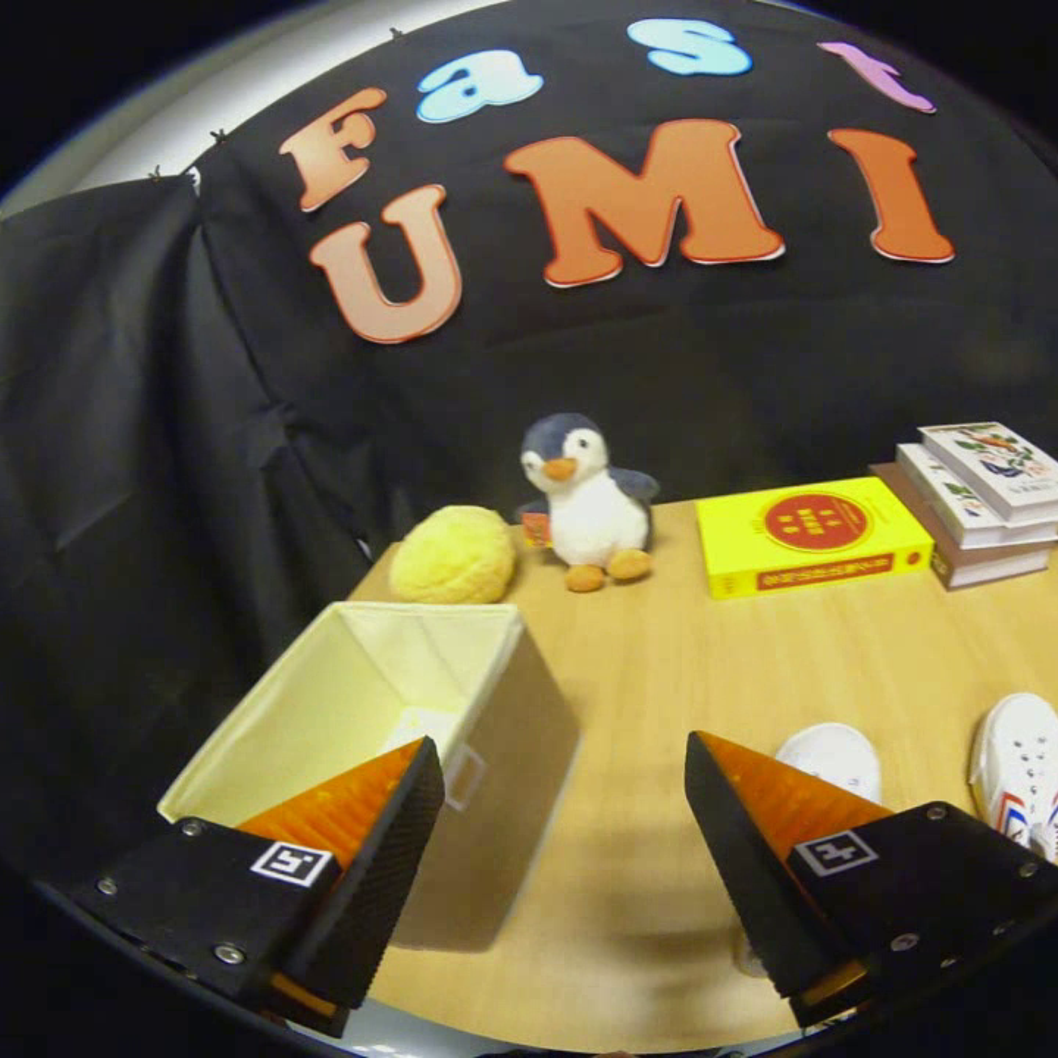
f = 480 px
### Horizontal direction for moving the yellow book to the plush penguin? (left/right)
left

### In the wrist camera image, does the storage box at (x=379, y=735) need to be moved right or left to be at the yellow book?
right

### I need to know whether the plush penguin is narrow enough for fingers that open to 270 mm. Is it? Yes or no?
yes

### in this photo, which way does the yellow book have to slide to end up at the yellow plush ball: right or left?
left

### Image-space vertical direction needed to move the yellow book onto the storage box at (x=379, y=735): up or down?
down

